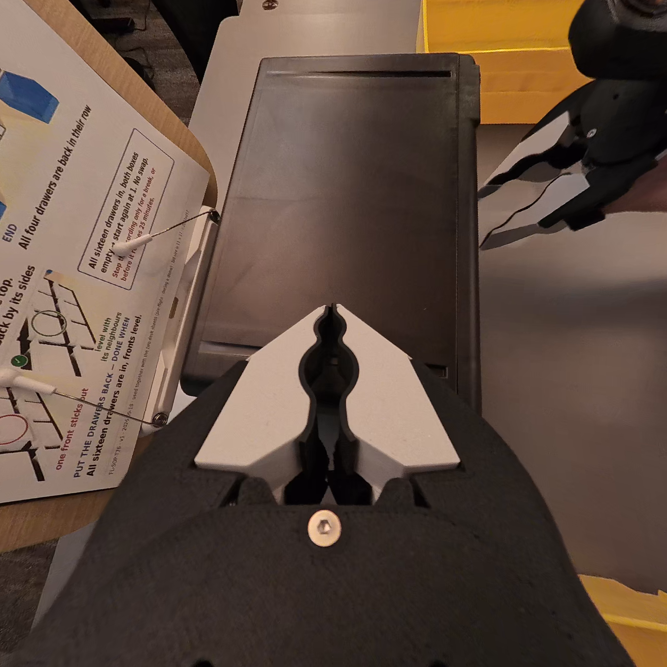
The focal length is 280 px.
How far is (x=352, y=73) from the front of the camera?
202 mm

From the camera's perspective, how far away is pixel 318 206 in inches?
6.87

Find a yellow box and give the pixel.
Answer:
(505, 47)

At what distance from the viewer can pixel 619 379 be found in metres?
0.34

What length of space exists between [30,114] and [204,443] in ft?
0.78

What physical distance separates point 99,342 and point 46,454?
7.4cm

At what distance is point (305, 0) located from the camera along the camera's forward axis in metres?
0.60

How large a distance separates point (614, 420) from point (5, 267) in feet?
1.82

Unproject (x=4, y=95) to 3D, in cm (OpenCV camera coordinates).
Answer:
(-18.6, -13.4, 15.8)

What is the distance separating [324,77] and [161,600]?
278mm

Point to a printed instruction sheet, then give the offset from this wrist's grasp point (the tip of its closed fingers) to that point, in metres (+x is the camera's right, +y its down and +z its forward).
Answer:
(72, 252), offset (-0.172, -0.039, 0.033)

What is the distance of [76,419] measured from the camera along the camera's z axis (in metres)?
0.18

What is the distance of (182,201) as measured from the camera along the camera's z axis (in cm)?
25.5

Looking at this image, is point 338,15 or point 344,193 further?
point 338,15

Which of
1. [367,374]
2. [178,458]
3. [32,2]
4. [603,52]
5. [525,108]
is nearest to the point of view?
[178,458]

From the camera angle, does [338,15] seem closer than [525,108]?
No

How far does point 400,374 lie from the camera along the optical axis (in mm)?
90

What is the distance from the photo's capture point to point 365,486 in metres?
0.31

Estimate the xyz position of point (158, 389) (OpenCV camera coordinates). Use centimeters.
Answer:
(-13.8, 4.4, 22.1)
